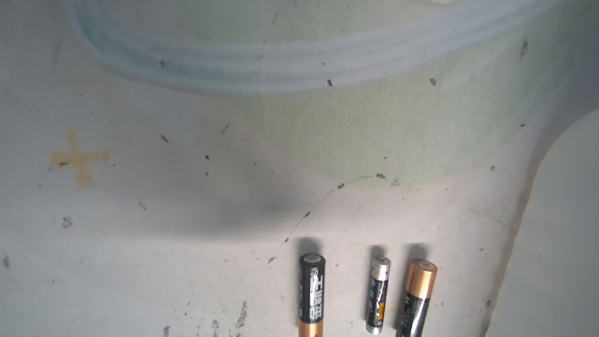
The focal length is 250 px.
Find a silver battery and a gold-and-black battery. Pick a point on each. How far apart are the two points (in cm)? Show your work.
Silver battery: pixel (380, 263), depth ≈ 13.5 cm
Gold-and-black battery: pixel (422, 270), depth ≈ 13.4 cm
Gap in the image plane ≈ 2.3 cm
Depth gap = 13.5 − 13.4 = 0.1 cm
Straight-line distance = √(gap in the image plane² + depth gap²) = √(2.3² + 0.1²) = 2.3 cm
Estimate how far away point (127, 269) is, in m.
0.13
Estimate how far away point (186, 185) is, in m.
0.12
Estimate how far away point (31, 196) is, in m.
0.12
